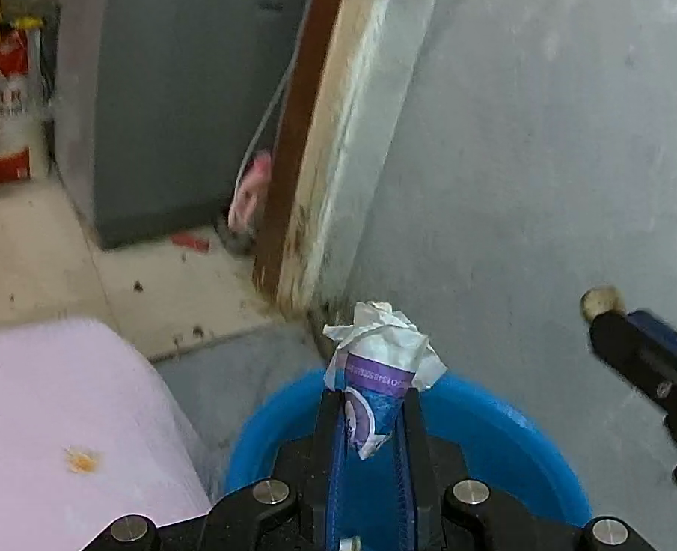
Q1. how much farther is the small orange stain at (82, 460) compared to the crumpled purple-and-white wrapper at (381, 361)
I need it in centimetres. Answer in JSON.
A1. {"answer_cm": 4.2}

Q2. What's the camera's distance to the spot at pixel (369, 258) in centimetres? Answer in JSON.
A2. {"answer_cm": 96.0}

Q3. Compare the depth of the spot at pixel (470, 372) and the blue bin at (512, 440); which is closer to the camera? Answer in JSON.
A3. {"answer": "blue bin at (512, 440)"}

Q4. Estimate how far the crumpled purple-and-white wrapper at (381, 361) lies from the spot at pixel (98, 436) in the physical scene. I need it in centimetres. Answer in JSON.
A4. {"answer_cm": 12.9}

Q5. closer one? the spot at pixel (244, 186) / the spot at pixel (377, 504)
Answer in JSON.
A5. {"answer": "spot at pixel (377, 504)"}

